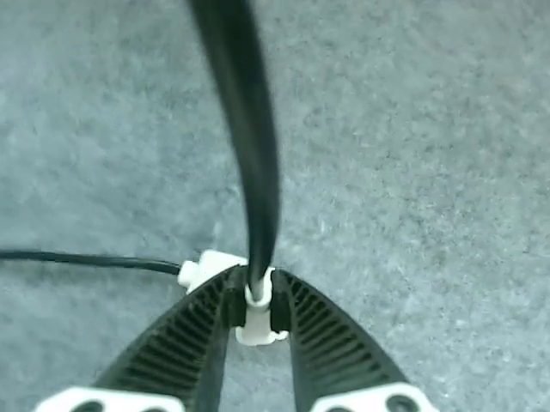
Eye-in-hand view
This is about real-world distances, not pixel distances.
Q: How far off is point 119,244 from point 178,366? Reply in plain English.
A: Best guess: 128 millimetres.
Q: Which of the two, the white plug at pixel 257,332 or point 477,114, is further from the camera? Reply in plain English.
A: Point 477,114 lies farther out.
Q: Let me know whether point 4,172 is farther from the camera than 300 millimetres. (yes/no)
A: No
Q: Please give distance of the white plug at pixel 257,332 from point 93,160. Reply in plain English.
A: Somewhere around 141 millimetres.
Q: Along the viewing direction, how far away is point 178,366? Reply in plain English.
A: Close to 84 millimetres.
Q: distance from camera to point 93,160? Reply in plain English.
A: About 207 millimetres.
